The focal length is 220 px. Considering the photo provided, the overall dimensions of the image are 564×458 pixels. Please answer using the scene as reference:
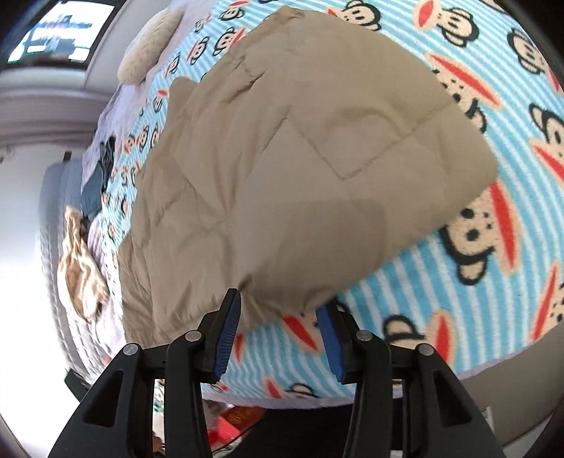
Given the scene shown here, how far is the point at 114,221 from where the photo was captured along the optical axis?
60.2 centimetres

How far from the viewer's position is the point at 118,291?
25.30 inches

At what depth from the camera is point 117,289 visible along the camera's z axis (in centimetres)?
64.3

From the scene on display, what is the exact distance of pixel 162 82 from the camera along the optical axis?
369mm

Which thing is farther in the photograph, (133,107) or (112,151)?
(112,151)

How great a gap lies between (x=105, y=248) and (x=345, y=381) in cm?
96.4

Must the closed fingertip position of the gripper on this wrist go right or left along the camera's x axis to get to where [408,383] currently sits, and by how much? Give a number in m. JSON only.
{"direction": "right", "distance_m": 0.049}

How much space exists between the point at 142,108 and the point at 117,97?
857mm

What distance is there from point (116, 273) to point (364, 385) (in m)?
0.854

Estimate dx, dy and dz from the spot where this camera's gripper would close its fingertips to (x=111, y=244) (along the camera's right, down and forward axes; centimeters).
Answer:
(-61.5, -2.1, 50.2)

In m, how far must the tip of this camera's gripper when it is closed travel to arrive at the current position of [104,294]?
0.970

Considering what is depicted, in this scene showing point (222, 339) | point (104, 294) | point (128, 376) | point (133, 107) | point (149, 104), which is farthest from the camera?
point (104, 294)

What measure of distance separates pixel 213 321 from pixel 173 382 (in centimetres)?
4.0

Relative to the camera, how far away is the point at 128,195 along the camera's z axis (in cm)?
51.9

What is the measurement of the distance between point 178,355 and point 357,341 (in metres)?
0.065

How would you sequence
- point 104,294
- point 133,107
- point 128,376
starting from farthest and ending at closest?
point 104,294 > point 133,107 > point 128,376

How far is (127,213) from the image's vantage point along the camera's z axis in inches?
20.97

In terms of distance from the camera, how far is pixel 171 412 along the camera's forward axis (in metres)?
0.039

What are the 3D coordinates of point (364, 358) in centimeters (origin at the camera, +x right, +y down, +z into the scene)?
(3.1, 4.2, 6.3)

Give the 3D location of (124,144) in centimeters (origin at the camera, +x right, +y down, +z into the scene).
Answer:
(-54.5, -34.6, 57.7)

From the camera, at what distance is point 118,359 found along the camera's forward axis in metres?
0.055

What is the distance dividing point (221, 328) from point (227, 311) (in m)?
0.013

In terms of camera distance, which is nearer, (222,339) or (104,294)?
(222,339)

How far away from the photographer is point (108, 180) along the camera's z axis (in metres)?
0.735

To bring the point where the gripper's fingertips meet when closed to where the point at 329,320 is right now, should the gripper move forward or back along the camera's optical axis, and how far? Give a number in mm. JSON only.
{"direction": "back", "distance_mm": 40}

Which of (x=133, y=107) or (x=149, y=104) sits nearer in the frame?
(x=149, y=104)

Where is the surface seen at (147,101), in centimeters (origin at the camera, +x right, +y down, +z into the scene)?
(-34.8, -37.6, 41.8)
